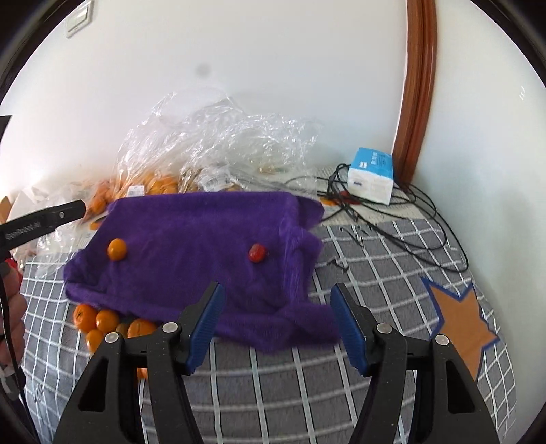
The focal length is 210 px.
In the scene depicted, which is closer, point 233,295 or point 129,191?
point 233,295

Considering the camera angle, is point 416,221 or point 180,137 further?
point 180,137

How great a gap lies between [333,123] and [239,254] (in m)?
0.36

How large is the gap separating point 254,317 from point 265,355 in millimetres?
47

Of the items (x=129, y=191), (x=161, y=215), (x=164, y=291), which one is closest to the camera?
(x=164, y=291)

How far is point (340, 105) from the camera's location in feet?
1.30

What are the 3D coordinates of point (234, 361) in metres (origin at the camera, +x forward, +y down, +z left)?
(0.181, 0.130, 0.043)

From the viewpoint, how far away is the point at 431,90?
1.001 feet

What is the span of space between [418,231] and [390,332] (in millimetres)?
326

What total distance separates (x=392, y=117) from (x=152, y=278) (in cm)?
61.0

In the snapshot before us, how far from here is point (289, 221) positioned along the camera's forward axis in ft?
0.92

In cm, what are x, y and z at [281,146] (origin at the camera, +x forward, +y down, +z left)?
(36.4, -15.9, -0.8)

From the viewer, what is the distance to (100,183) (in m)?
0.35

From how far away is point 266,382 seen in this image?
166 millimetres

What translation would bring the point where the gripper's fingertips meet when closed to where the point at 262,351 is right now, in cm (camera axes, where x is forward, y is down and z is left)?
(6.0, 8.4, 1.6)

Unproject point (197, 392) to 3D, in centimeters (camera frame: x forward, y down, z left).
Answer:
(15.2, 15.8, 7.9)

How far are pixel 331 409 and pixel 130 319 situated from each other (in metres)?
0.24

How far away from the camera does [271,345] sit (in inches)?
7.26

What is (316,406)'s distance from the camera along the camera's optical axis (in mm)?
146

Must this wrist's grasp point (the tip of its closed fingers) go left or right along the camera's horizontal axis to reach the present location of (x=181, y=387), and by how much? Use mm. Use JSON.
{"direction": "left", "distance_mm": 30}

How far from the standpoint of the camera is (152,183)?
13.90 inches

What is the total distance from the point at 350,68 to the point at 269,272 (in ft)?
1.48

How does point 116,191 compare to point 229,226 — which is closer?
point 229,226

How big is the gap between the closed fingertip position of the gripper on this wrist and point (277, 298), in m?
0.10

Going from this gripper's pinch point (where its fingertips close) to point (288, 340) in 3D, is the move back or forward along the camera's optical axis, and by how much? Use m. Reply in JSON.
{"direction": "forward", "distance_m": 0.055}

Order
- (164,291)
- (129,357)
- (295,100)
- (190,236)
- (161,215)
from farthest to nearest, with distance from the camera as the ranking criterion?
(295,100), (161,215), (190,236), (164,291), (129,357)

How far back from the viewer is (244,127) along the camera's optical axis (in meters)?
0.34
